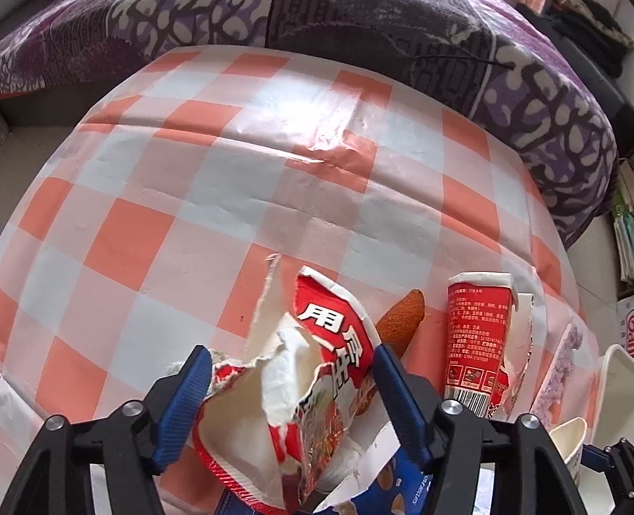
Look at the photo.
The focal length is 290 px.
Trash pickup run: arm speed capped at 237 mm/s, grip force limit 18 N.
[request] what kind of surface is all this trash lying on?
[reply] It's on a table or similar surface with a shiny checked cover.
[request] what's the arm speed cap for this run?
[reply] 237 mm/s
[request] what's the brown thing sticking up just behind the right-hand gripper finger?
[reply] a brown, rounded-tip object
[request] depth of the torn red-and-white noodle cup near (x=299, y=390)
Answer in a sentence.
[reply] From where the picture was taken, the torn red-and-white noodle cup near (x=299, y=390) is about 83 millimeters away.
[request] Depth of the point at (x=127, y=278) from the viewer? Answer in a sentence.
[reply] By my estimate, the point at (x=127, y=278) is 158 millimeters from the camera.
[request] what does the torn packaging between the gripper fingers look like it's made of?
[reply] It looks like printed paper or thin cardboard.
